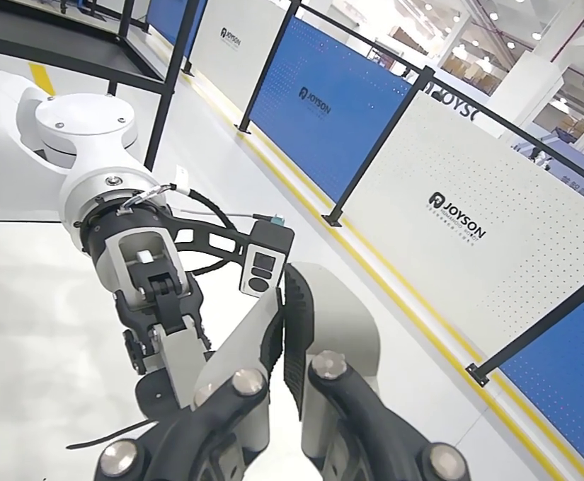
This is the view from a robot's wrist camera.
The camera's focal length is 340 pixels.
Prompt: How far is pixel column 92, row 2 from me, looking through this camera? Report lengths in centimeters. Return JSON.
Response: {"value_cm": 257.9}

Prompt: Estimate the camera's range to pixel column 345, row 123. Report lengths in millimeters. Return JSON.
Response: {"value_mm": 2009}

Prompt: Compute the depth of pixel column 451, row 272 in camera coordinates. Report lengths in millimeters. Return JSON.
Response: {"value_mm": 1788}

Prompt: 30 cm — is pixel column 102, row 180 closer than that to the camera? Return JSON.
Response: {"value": true}

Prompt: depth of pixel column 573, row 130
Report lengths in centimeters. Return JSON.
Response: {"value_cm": 658.2}

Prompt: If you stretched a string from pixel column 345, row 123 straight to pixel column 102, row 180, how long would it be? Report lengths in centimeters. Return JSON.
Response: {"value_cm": 190.7}

